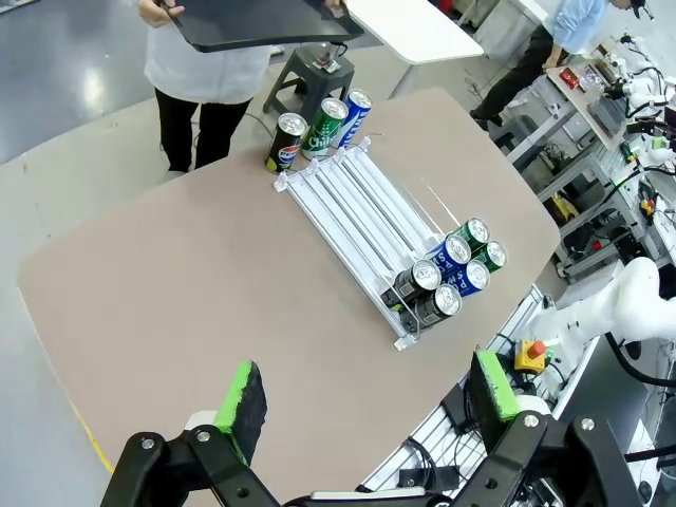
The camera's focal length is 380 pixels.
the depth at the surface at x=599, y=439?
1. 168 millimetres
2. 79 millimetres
2.
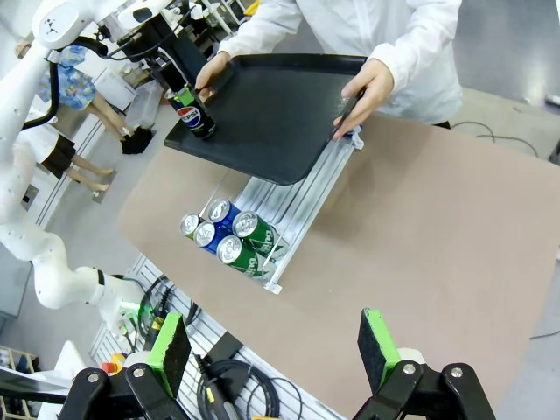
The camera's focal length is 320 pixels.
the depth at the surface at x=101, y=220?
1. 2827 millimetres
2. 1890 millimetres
1.
